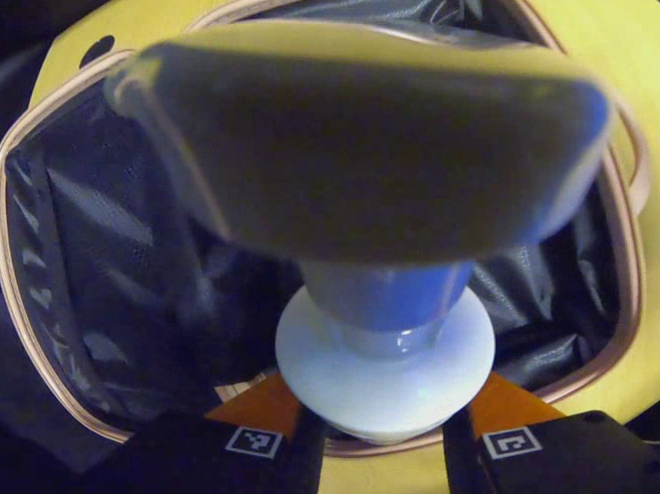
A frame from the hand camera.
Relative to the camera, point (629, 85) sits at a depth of 176 millimetres.
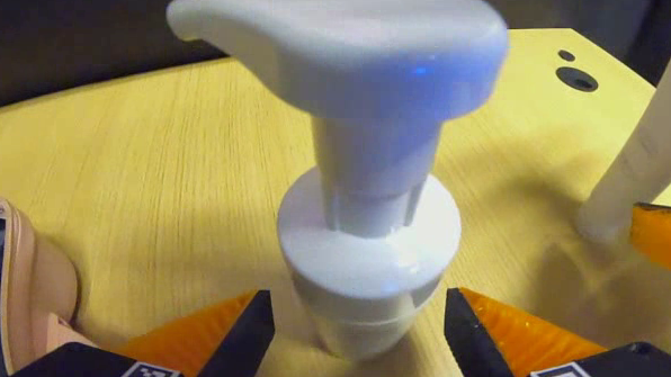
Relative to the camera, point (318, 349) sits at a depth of 178 millimetres.
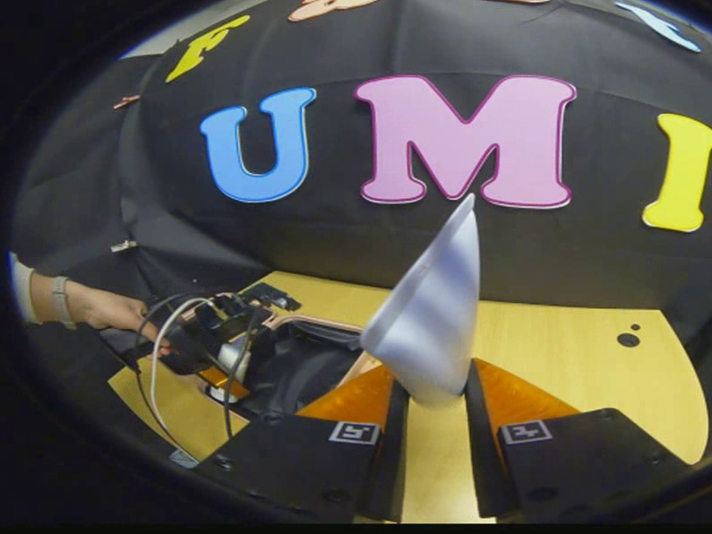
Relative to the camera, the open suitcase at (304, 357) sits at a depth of 488 millimetres.
